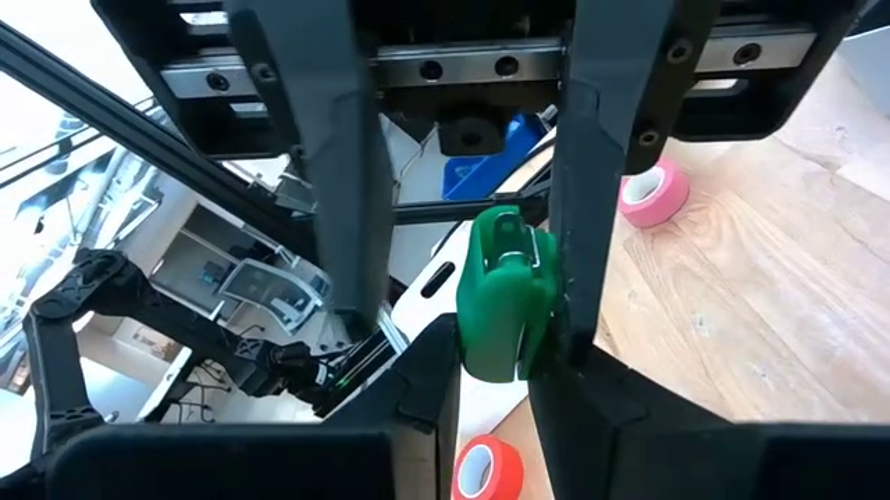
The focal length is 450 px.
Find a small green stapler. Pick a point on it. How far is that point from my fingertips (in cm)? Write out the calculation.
Where the fingertips would meet: at (490, 329), depth ≈ 10.9 cm
Small green stapler: at (504, 284), depth ≈ 8.0 cm
Ahead = object depth - fingertip depth = 8.0 - 10.9 = -2.9 cm
Right of the fingertips ≈ 0.0 cm
Down from the fingertips ≈ -1.3 cm
Distance = √(ahead² + right² + down²) = √((-2.9)² + 0.0² + (-1.3)²) = 3.2 cm
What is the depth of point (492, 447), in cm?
36.8
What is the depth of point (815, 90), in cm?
34.6
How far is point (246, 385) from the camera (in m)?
0.66
